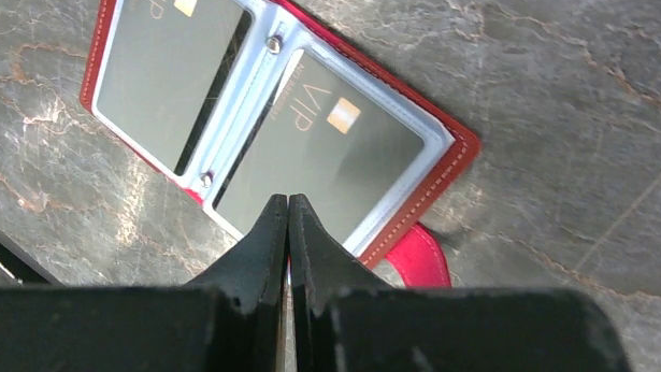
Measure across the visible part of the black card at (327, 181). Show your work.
Actual size ≈ 5.2 cm
Opposite edges: (256, 129), (368, 212)
Apparent size = √((368 - 256)² + (212 - 129)²) = 139 px
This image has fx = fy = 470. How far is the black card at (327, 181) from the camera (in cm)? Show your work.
Distance = focal length · actual size / apparent size = 470 · 5.2 / 139 = 17.6 cm
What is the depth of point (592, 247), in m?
0.146
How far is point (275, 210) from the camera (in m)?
0.126
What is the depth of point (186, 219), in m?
0.231
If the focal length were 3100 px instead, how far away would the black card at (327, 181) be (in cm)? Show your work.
Distance = focal length · actual size / apparent size = 3100 · 5.2 / 139 = 116.0 cm
